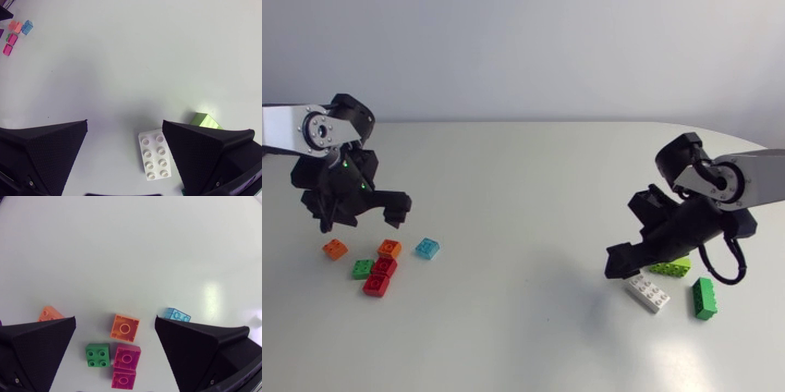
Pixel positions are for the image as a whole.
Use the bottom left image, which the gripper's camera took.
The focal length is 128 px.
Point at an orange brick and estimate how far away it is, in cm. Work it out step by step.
Position in the image: (124, 327)
Edge pixels: (112, 325), (136, 331)
Size in the image = √((136 - 112)² + (331 - 325)²) = 25 px
Physical size ≈ 3.3 cm
Distance = focal length · physical size / size in the image = 128 · 3.3 / 25 = 16.9 cm
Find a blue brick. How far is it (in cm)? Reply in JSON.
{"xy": [174, 314], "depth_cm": 15.2}
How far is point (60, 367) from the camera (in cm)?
17.4
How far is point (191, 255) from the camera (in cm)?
17.9
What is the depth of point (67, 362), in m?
0.174
